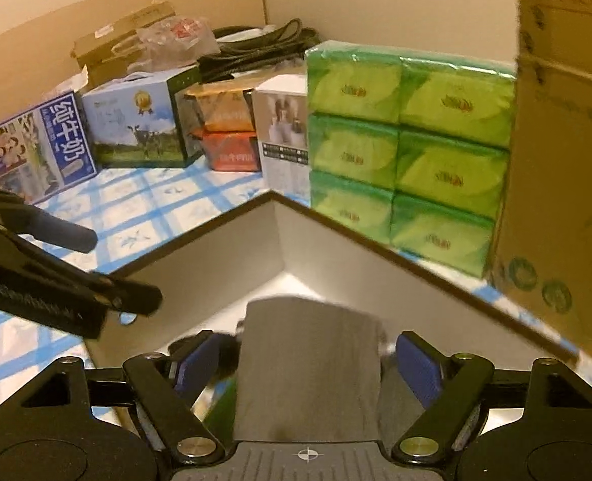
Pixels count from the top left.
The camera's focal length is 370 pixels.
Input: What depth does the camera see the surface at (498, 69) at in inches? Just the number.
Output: 12.6
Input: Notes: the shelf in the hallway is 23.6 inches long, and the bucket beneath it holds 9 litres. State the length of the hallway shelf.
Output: The hallway shelf is 23.6 inches long.
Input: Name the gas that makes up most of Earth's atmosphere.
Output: Nitrogen
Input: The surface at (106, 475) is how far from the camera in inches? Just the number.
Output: 1.8
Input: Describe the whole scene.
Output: An open box with grey fabric and some darker items inside sits on a table with a blue and white patterned cover. Behind it are stacked green packs, printed cartons, a tall brown cardboard box and a coil of black cable. Black gripper parts with bluish-grey pads fill the bottom of the view, and another dark mechanical part reaches in from the left.
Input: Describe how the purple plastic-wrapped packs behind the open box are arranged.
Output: The plastic-wrapped packs are green, not purple, and they are stacked in two columns of three.
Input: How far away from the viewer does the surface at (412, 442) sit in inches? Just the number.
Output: 2.2
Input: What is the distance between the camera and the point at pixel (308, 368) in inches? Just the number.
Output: 11.4
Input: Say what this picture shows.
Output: A gripper is held over an open box containing grey fabric, with packaged goods and cartons on a table behind it.
